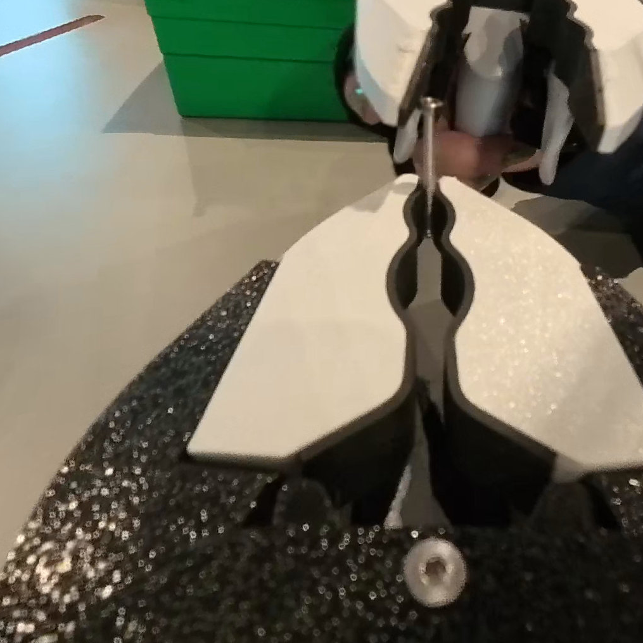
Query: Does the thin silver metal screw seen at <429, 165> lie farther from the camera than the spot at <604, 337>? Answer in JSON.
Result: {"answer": true}
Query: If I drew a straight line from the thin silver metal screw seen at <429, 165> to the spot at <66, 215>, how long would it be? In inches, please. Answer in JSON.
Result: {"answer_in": 10.0}
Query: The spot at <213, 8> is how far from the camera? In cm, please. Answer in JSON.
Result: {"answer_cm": 33.7}
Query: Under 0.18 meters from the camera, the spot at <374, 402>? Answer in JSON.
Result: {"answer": true}
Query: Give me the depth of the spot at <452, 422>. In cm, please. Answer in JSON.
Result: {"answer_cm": 7.6}
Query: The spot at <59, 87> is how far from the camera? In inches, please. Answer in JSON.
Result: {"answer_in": 17.8}
